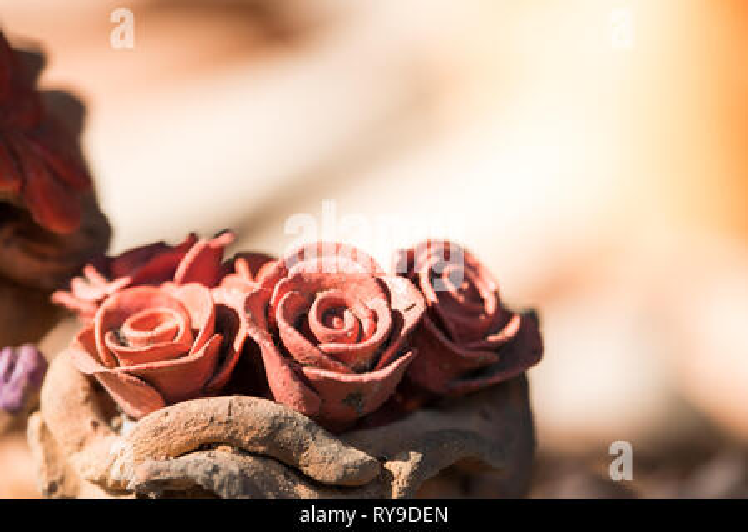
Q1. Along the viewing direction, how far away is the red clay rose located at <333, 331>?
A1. 28.5 centimetres

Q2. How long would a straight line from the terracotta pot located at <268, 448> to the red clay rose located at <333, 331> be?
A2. 3.0 centimetres

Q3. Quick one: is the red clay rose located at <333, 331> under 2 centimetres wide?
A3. no

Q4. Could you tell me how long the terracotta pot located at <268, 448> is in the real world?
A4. 11.9 centimetres

